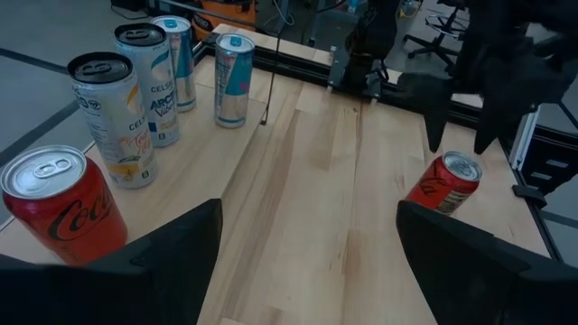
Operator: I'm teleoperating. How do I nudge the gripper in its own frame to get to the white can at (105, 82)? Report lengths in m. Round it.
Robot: left 0.18, up 0.04, forward 0.17
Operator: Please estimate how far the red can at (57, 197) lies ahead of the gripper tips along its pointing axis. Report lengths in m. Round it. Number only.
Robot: 0.10
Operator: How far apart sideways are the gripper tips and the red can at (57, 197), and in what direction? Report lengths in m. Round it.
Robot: left 0.18
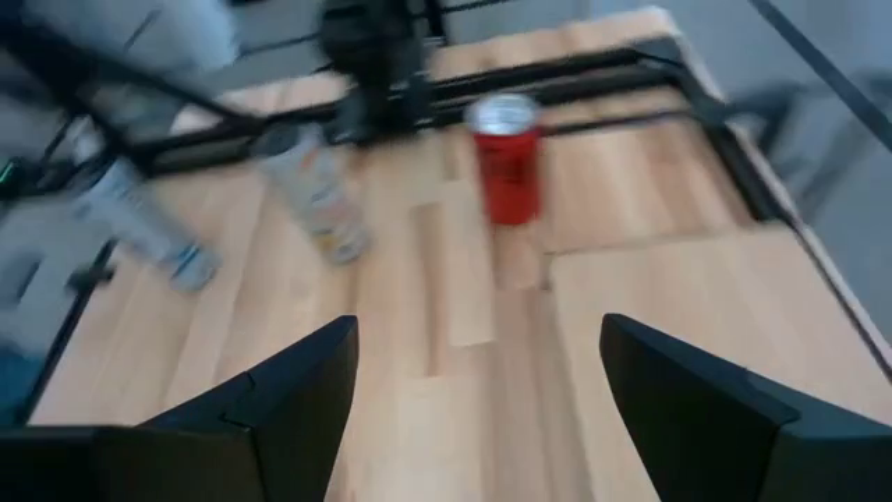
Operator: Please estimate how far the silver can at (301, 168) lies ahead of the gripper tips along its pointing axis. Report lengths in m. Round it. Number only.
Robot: 0.28
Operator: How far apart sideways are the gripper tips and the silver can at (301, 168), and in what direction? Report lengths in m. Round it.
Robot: left 0.13
